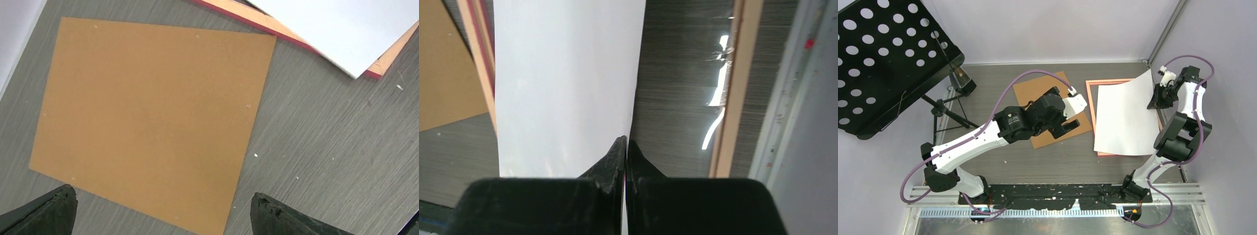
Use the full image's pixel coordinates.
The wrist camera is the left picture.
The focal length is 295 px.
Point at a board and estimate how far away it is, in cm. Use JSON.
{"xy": [153, 119], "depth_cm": 48.0}
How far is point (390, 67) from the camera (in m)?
0.355
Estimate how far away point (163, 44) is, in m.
0.477
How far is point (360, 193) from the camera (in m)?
0.365
